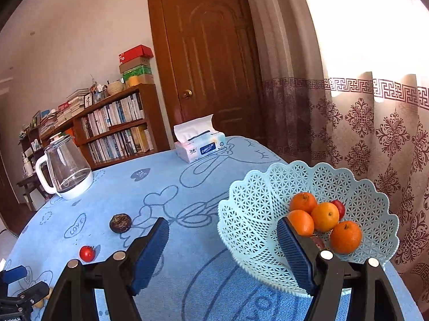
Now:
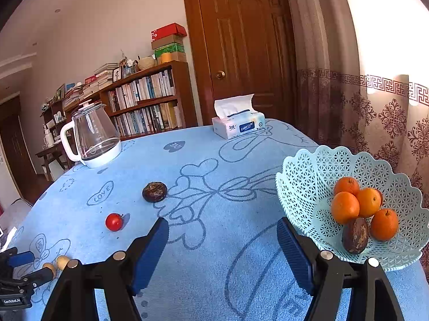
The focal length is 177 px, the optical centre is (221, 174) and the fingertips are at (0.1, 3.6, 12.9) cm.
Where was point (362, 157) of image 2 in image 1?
[320, 169]
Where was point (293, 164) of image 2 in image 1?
[243, 187]
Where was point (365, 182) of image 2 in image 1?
[325, 193]
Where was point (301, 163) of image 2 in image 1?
[252, 185]
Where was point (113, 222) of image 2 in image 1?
[86, 254]
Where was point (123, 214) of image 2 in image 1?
[94, 246]
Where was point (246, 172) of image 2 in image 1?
[204, 196]
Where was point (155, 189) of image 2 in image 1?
[120, 220]
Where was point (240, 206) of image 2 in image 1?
[196, 233]
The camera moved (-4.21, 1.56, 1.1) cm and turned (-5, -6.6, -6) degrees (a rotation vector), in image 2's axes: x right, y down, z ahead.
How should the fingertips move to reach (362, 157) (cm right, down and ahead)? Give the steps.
Match in image 1: (320, 169)
Lens distortion: too large to triangulate
Depth by eye ≈ 21.8 cm
Right of the camera ≈ 22.9 cm
Down from the camera ≈ -2.7 cm
From the fingertips = (right, down, depth) - fingertips = (22.9, -2.7, 21.8) - (0.1, 3.6, 12.9) = (22.8, -6.3, 8.9) cm
Is that point where the fingertips would close? no
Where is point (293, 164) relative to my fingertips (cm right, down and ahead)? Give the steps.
Match in image 1: (243, 187)
Lens distortion: too large to triangulate
Depth by eye ≈ 22.5 cm
Right of the camera ≈ 9.8 cm
Down from the camera ≈ -1.4 cm
From the fingertips = (right, down, depth) - fingertips = (9.8, -1.4, 22.5) - (0.1, 3.6, 12.9) = (9.7, -5.0, 9.6) cm
Is that point where the fingertips would close? no
